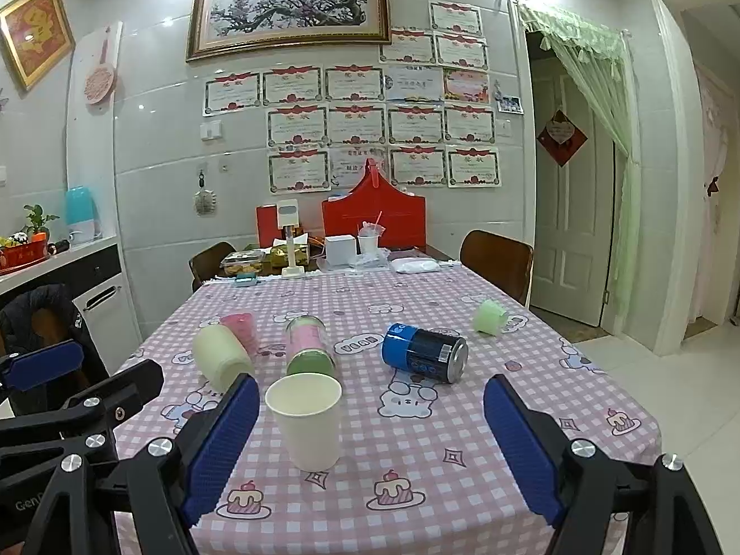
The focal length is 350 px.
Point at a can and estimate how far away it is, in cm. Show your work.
Pixel: (410, 348)
Opposite edges: (383, 344), (465, 362)
Span in pixels = √((465 - 383)² + (362 - 344)²) = 84 px
True span ≈ 12.0 cm
Depth = focal length · true span / span in pixels = 350 · 12.0 / 84 = 50.0 cm
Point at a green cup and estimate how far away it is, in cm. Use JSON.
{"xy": [490, 318], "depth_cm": 57.3}
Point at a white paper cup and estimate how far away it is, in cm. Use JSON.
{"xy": [304, 401], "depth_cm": 34.1}
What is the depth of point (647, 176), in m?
1.604
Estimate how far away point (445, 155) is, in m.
1.509
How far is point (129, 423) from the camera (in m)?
0.358
